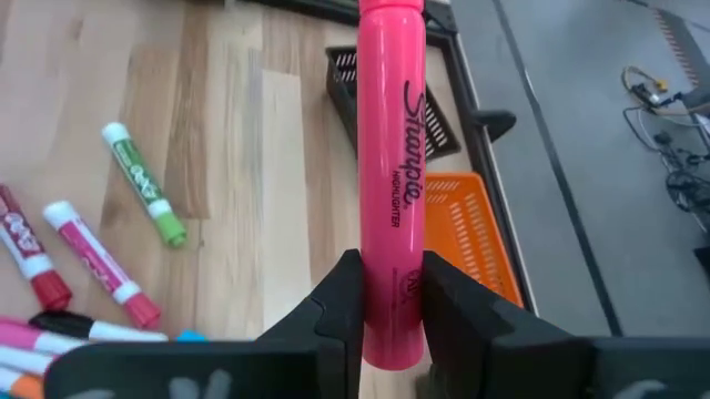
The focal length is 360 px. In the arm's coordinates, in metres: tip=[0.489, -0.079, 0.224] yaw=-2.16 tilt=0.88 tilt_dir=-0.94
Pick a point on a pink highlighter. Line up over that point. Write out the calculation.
Pink highlighter: at (391, 144)
Going straight down, the gripper lands at: (390, 262)
Error right in the image ≈ -0.015 m
Error up in the image ≈ 0.020 m
Image right, in the arm's axes = (cos(yaw), sin(yaw)) = (cos(-2.16), sin(-2.16)) = (-0.556, -0.831)
Image up, in the arm's axes = (-sin(yaw), cos(yaw)) = (0.831, -0.556)
Move = error right × image right + error up × image up = -0.015 × (-0.556, -0.831) + 0.020 × (0.831, -0.556) = (0.025, 0.001) m
Target = tip + move = (0.489, -0.079) + (0.025, 0.001) = (0.514, -0.078) m
Length of the move = √(0.025² + 0.001²) = 0.025 m
Lined up to begin with (within 0.02 m)? 0.025 ≥ 0.02, so no
